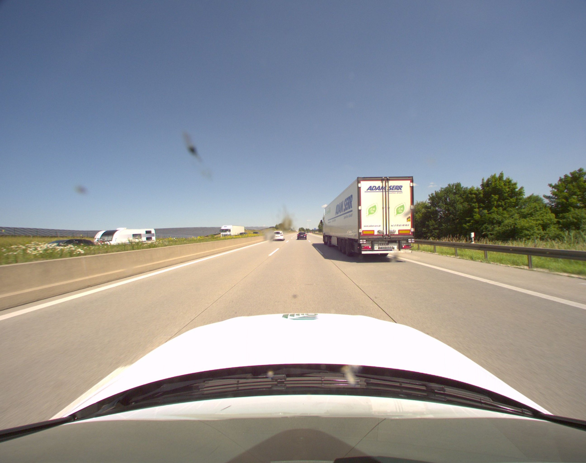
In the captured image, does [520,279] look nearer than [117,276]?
Yes

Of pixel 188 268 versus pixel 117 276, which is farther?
pixel 188 268

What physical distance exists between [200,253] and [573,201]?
38.8 m

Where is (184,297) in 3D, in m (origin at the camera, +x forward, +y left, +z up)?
(5.18, 2.65, -1.58)

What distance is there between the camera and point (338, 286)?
604 cm

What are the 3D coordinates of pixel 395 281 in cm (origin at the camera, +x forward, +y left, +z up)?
(641, -289, -148)

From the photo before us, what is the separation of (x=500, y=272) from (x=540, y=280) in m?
1.11

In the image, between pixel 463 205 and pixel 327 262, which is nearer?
pixel 327 262

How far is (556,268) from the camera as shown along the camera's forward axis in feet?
26.8

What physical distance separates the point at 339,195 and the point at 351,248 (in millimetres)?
4095

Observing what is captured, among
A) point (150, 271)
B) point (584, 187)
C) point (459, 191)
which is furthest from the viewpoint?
point (459, 191)

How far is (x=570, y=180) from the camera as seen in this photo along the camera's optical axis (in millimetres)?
27545

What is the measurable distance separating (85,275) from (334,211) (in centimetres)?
1408

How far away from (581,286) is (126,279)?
13.1m

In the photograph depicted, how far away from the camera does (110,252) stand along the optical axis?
7874 millimetres

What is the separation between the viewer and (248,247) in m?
22.0

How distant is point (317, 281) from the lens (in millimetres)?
6547

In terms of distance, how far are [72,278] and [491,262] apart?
15.2 metres

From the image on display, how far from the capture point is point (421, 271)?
800 cm

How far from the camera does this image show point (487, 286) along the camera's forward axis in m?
5.75

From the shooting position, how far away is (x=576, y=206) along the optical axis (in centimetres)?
2484

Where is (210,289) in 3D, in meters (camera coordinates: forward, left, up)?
(5.89, 2.33, -1.56)

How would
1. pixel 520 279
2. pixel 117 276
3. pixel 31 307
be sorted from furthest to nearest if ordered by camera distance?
pixel 117 276 → pixel 520 279 → pixel 31 307
